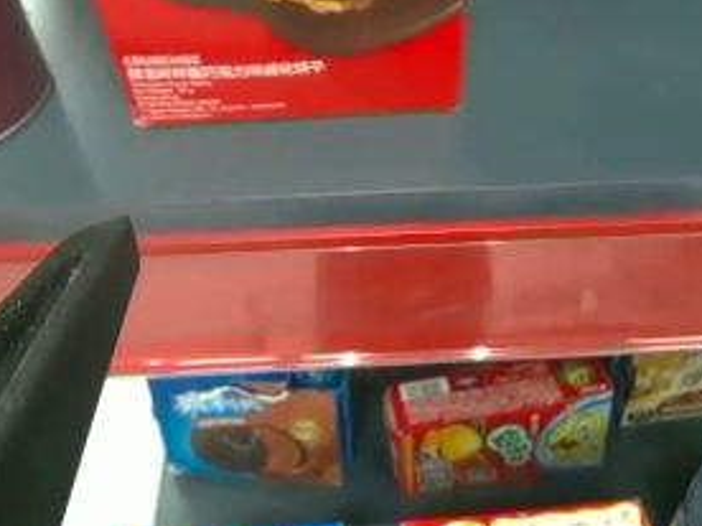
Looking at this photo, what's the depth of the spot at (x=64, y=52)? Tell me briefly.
About 25.2 centimetres.
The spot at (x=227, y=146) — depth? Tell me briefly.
Its depth is about 21.9 centimetres.
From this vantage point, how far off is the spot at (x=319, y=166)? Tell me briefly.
I'd estimate 21.2 centimetres.
